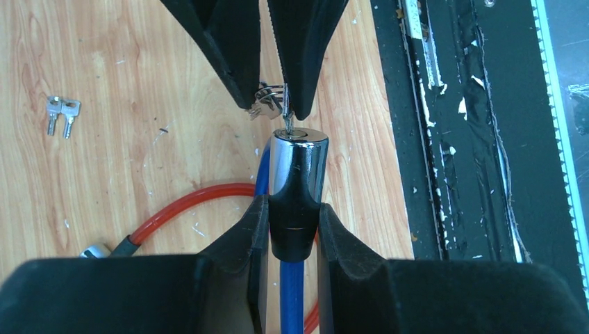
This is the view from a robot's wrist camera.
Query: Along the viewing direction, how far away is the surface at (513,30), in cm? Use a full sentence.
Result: The estimated depth of the surface at (513,30) from the camera is 28.7 cm.
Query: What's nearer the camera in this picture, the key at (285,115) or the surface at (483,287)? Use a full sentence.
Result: Between the key at (285,115) and the surface at (483,287), the one more in the foreground is the surface at (483,287).
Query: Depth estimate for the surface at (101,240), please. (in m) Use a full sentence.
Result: In camera coordinates, the surface at (101,240) has a depth of 0.312 m.
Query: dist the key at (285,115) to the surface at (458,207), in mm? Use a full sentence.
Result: The surface at (458,207) lies at a distance from the key at (285,115) of about 238 mm.
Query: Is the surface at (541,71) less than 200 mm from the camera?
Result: No
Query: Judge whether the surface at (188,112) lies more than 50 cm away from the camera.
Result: No
